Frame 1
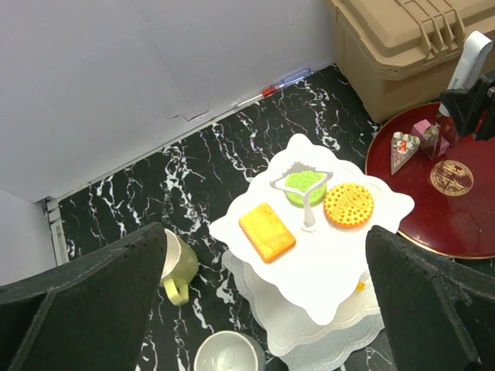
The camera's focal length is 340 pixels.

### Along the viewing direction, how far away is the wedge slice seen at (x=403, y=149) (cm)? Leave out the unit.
57.3

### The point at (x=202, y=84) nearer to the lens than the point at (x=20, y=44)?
No.

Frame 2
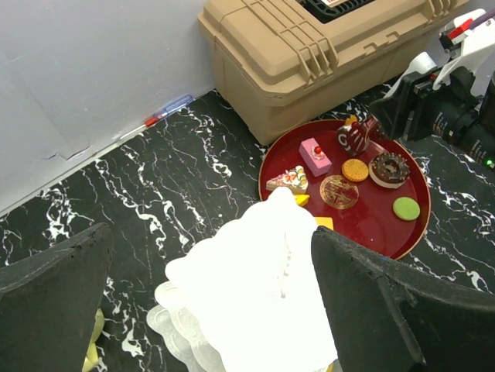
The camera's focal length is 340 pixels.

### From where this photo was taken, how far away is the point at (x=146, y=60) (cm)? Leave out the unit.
61.7

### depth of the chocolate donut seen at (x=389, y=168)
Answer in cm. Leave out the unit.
64.0

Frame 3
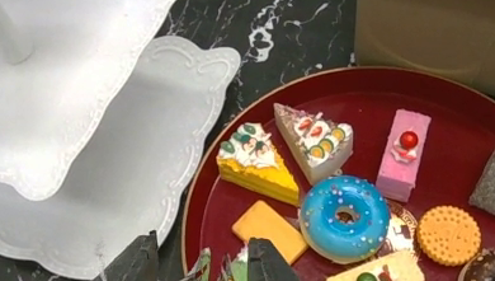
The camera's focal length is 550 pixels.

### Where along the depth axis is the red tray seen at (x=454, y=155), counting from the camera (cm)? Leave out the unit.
46.7

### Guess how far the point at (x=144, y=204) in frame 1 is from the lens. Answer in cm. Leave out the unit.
69.0

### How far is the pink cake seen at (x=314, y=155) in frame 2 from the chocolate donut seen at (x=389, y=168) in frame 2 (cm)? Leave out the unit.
13.9

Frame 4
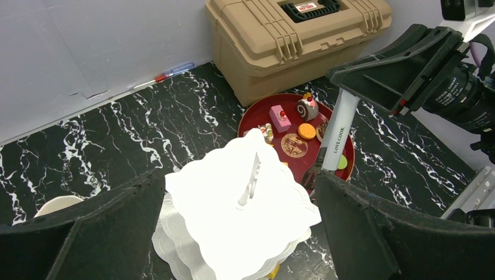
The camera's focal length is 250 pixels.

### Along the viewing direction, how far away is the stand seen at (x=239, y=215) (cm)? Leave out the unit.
30.0

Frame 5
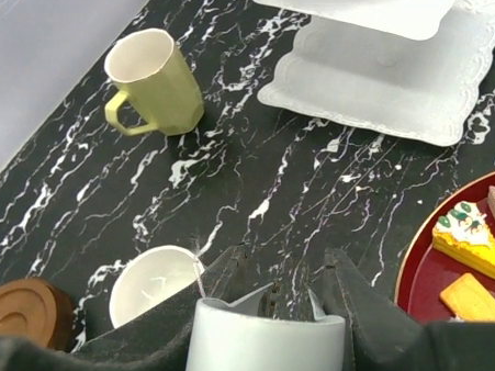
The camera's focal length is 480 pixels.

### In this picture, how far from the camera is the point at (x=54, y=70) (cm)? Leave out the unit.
77.7

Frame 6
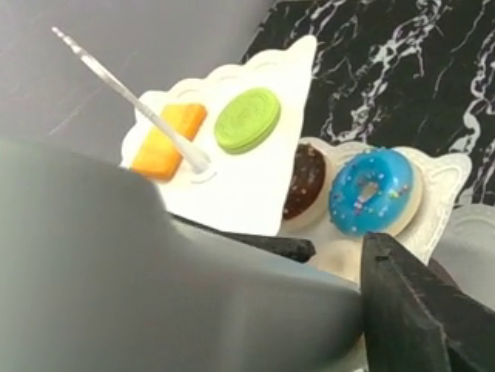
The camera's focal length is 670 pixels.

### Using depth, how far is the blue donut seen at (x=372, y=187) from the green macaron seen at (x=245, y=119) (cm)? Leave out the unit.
10.6

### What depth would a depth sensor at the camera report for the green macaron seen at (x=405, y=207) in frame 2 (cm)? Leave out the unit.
62.4

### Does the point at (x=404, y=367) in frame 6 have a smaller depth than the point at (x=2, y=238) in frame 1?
Yes.

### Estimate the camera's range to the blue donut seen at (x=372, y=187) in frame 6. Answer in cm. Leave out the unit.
44.4

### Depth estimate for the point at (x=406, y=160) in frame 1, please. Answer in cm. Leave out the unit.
58.5

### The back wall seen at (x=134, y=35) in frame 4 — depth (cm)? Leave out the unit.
58.5

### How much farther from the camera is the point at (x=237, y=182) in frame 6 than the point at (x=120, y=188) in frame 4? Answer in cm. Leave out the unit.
26.5

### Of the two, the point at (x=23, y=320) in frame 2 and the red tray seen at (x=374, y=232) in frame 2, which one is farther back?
red tray seen at (x=374, y=232) in frame 2

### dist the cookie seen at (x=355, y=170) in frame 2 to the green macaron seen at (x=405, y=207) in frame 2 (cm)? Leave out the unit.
10.9

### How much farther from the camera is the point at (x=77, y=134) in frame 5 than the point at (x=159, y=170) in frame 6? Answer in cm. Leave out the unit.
27.4

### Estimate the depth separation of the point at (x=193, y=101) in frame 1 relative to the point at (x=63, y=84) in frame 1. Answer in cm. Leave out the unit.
13.7

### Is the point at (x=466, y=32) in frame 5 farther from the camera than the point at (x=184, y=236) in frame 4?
Yes.

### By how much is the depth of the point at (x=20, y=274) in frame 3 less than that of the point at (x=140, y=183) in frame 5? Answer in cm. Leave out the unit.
15.8

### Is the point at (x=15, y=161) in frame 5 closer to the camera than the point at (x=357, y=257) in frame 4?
No.

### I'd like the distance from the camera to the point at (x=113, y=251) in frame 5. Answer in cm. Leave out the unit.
55.9

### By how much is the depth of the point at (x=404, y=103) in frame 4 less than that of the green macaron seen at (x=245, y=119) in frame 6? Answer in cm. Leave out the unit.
10.1

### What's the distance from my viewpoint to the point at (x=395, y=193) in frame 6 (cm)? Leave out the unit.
43.0

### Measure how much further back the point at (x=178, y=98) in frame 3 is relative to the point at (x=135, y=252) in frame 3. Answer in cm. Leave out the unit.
39.2

